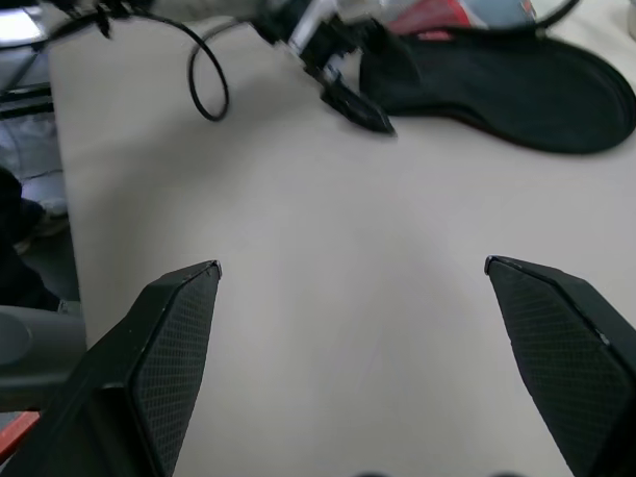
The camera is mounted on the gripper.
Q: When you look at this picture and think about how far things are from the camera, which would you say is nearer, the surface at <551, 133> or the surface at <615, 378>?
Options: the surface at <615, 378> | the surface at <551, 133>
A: the surface at <615, 378>
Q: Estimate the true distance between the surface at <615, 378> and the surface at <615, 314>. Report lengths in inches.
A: 0.5 inches.
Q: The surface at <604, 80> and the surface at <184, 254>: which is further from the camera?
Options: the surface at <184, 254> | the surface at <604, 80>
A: the surface at <604, 80>
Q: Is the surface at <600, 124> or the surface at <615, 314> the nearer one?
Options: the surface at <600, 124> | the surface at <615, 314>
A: the surface at <615, 314>
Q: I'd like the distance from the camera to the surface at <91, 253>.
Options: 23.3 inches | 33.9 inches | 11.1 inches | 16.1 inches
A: 11.1 inches
